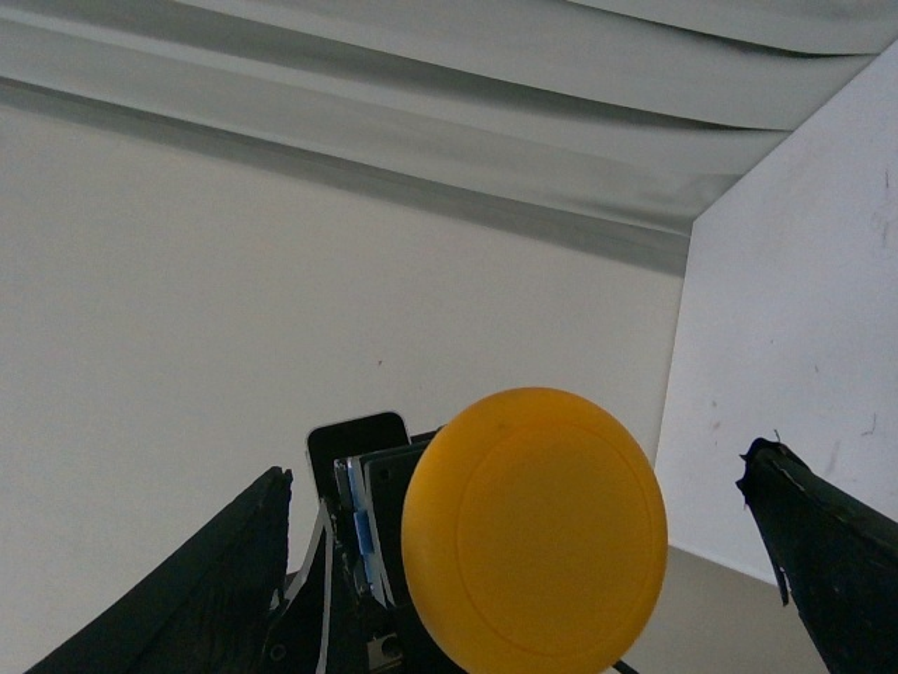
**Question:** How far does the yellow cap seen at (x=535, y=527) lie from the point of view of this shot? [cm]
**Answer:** Maybe 7.1 cm.

